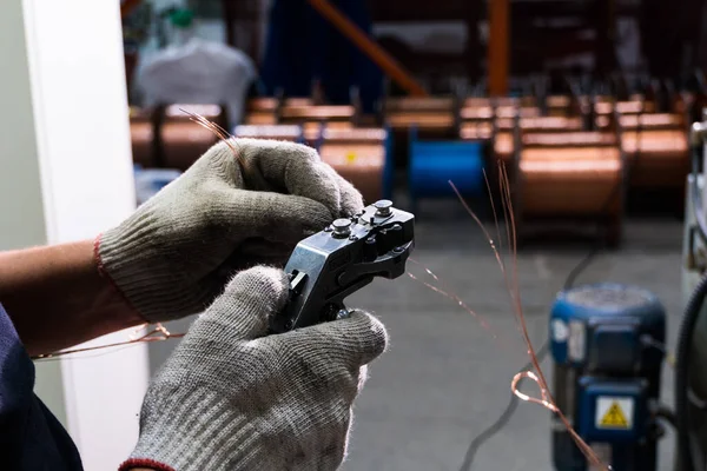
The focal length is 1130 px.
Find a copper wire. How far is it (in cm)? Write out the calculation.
Location: (133, 340)
Opposite edges: (32, 358), (185, 333)
Size in pixels = √((185 − 32)² + (358 − 333)²) = 155 px
Actual size ≈ 12.9 cm
Distance = focal length × actual size ÷ size in pixels = 1130 × 12.9 ÷ 155 = 94.0 cm
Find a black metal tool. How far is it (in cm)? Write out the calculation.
Location: (344, 264)
Opposite edges: (271, 324), (407, 212)
Size in pixels = √((407 − 271)² + (324 − 212)²) = 176 px
Actual size ≈ 11.3 cm
Distance = focal length × actual size ÷ size in pixels = 1130 × 11.3 ÷ 176 = 72.6 cm
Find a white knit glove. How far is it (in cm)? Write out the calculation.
Location: (220, 224)
Opposite edges: (112, 280), (331, 170)
Size in pixels = √((331 − 112)² + (280 − 170)²) = 245 px
Actual size ≈ 17.4 cm
Distance = focal length × actual size ÷ size in pixels = 1130 × 17.4 ÷ 245 = 80.3 cm
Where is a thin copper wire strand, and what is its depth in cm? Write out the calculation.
Location: (527, 338)
Opposite edges: (503, 166), (593, 463)
Size in pixels = √((593 − 503)² + (463 − 166)²) = 310 px
Actual size ≈ 22.0 cm
Distance = focal length × actual size ÷ size in pixels = 1130 × 22.0 ÷ 310 = 80.2 cm
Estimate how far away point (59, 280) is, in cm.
83.2
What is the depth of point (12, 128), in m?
0.904
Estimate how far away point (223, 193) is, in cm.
78.4
